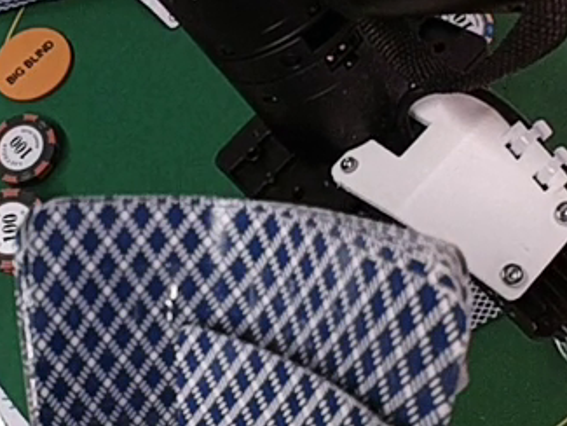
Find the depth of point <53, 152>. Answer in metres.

0.291 m

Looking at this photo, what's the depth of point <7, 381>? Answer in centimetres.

26.5 cm

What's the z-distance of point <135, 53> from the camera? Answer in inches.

12.6 in

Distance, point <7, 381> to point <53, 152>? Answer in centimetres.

12.0 cm

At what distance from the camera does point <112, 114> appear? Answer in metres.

0.310 m

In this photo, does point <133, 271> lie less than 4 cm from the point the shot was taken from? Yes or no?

No

